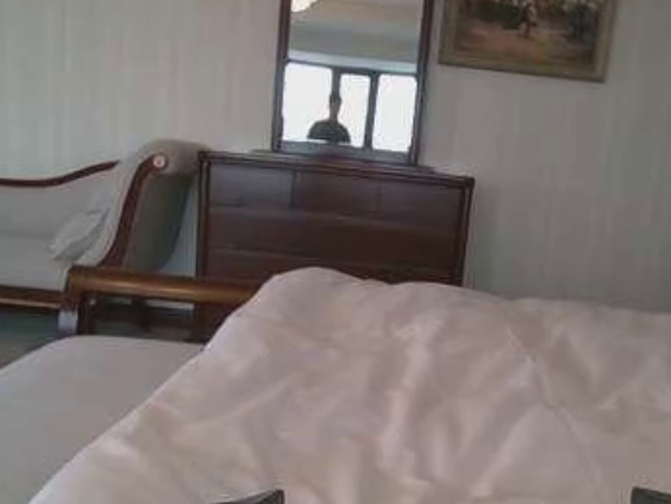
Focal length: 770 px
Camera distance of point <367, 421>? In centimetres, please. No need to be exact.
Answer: 82 centimetres
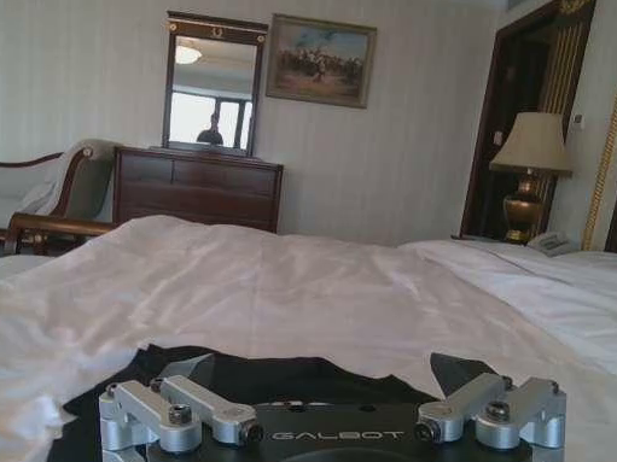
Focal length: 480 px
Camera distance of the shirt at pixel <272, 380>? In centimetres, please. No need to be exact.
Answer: 54 centimetres
